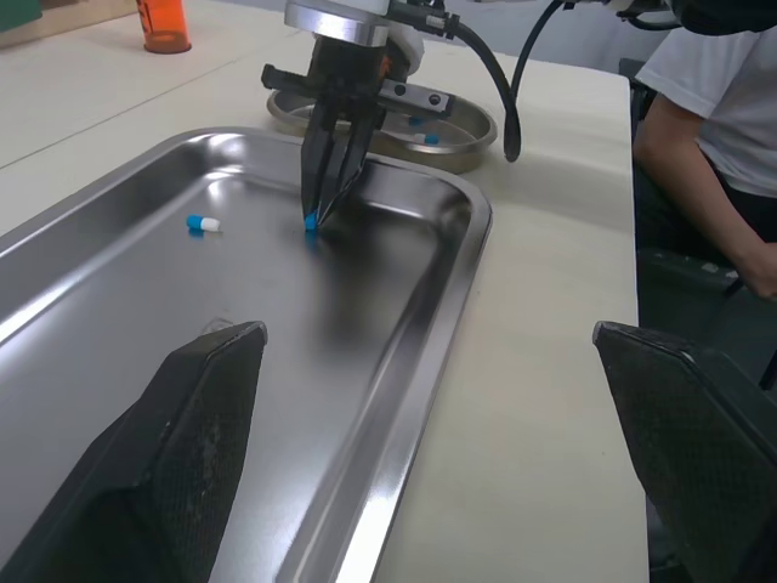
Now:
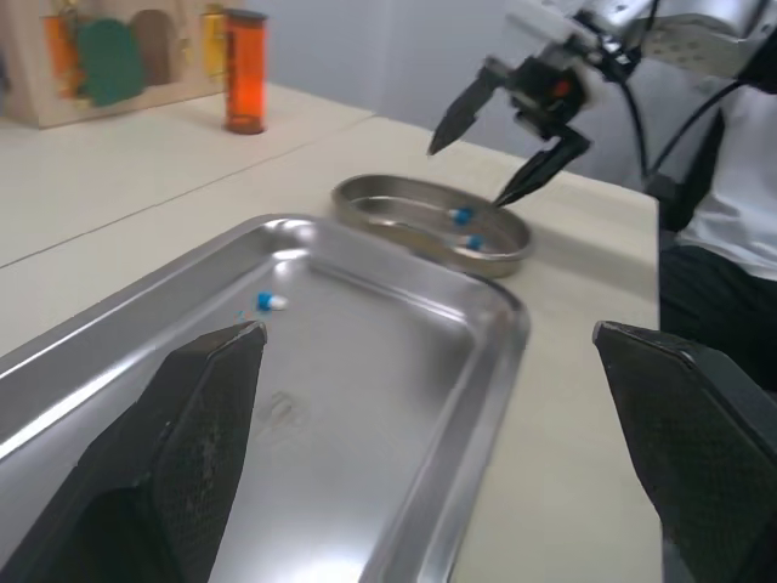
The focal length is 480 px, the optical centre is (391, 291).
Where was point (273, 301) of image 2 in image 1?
[207, 223]
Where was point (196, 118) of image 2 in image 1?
[111, 41]
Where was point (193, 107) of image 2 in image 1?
[108, 29]
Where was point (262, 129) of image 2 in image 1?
[189, 46]
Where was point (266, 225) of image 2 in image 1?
[190, 142]
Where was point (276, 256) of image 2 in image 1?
[207, 176]
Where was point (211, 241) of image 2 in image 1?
[127, 164]
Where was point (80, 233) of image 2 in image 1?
out of view
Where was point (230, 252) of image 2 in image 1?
[151, 174]
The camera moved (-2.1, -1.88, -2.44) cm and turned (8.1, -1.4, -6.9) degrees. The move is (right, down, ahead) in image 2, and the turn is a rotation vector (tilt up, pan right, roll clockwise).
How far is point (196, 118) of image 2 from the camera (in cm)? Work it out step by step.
In image 1: (111, 41)
Lens distortion: small
Corrected for the turn = (111, 41) rotated by (-8.1, 1.4, 6.9) degrees = (169, 96)
Shift in x = 169 - 196 = -27 px
Pixels from centre = 169 - 391 = -222 px
Depth = (focal length · move right - pixels from centre · move ahead) / shift = (480 · (-2.1) - (-222) · (-2.44)) / (-27) = (-1008 - 541.68) / (-27) = -1549.68 / (-27) = 57.4 cm
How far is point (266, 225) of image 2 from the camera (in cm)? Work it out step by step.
In image 1: (190, 142)
Lens distortion: small
Corrected for the turn = (190, 142) rotated by (-8.1, 1.4, 6.9) degrees = (225, 194)
Shift in x = 225 - 266 = -41 px
Pixels from centre = 225 - 391 = -166 px
Depth = (focal length · move right - pixels from centre · move ahead) / shift = (480 · (-2.1) - (-166) · (-2.44)) / (-41) = (-1008 - 405.04) / (-41) = -1413.04 / (-41) = 34.5 cm
